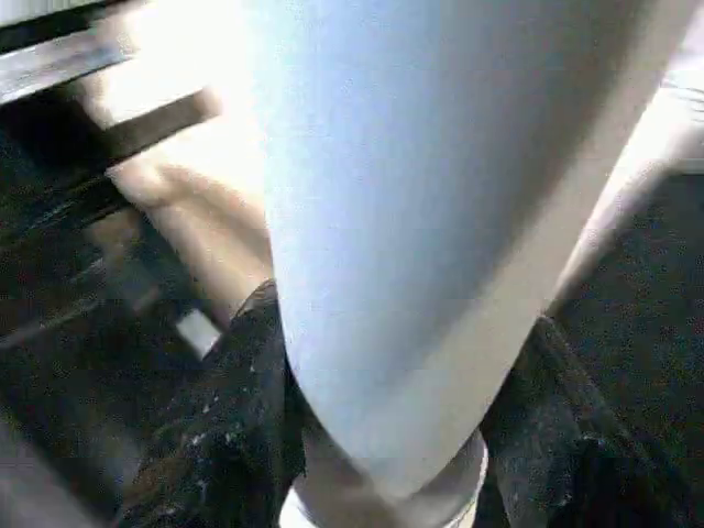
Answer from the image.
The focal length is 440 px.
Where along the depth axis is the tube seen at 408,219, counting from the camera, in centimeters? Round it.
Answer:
4 cm
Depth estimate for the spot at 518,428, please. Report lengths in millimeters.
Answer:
76 mm
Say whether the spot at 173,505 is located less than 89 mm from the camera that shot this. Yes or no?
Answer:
Yes
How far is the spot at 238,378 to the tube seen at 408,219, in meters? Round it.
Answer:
0.04 m
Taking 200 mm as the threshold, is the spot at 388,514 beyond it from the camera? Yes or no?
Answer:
No
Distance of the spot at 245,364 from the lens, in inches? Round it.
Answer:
3 in
